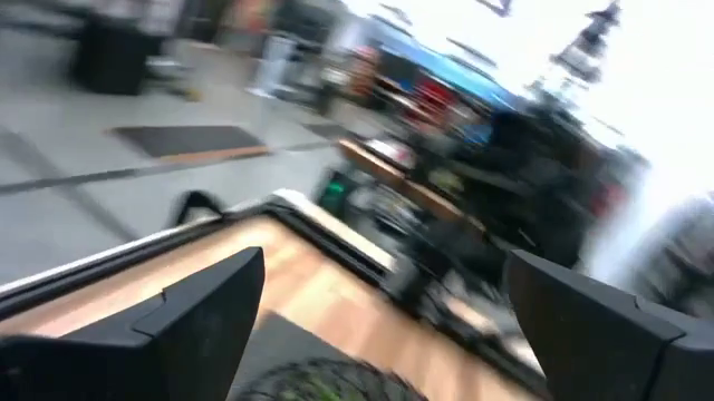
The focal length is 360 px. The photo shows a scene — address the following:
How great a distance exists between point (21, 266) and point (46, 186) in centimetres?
58.8

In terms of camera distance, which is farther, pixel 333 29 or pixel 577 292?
pixel 333 29

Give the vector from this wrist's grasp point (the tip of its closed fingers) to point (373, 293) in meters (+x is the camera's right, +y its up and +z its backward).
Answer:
(0.018, -0.162, -0.615)

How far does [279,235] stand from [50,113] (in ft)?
8.264

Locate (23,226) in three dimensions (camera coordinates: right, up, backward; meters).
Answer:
(-1.409, -0.098, -1.501)

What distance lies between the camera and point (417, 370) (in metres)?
0.591

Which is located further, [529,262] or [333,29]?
[333,29]

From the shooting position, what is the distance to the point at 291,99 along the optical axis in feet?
18.519

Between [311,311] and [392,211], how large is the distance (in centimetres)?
221.9

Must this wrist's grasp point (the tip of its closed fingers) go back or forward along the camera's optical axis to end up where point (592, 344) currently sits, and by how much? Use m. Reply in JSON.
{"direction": "back", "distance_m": 0.037}

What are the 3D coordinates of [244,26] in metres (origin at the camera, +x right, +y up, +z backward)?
(-1.727, 2.678, -5.414)

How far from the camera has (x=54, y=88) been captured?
260.9 centimetres

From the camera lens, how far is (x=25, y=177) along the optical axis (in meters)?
1.744

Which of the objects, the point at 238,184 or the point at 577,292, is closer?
the point at 577,292

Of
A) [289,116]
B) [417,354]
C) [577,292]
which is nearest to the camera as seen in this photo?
[577,292]

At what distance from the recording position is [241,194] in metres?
2.614

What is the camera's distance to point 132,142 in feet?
8.218

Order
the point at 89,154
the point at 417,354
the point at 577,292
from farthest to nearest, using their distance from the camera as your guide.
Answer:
the point at 89,154
the point at 417,354
the point at 577,292

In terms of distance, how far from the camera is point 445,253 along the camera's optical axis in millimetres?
684

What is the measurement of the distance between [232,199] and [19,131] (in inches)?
47.45

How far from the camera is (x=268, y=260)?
2.145 feet

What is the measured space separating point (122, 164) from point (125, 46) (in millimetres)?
1251

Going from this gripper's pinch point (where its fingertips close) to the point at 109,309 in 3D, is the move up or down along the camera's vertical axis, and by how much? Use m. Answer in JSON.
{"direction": "down", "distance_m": 0.105}

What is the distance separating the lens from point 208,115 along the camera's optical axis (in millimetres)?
3619

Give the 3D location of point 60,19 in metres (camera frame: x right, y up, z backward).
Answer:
(-2.580, 1.591, -3.089)

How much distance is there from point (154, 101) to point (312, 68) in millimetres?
2783

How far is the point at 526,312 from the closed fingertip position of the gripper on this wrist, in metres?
0.038
